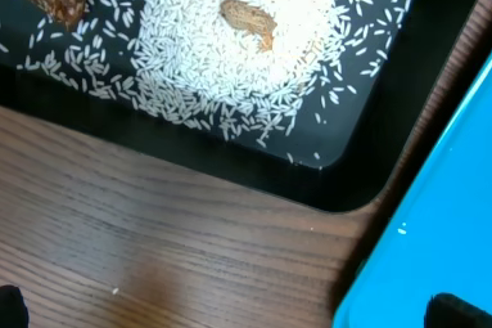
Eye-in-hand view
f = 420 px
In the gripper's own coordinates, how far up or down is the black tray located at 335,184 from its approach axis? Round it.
Down: 4 cm
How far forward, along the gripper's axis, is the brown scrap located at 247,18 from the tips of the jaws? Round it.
~14 cm
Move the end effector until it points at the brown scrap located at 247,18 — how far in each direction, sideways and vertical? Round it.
Right: 1 cm and up: 5 cm
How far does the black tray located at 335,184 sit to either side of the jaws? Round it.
Right: 6 cm
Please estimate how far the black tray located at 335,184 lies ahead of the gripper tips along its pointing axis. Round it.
~13 cm
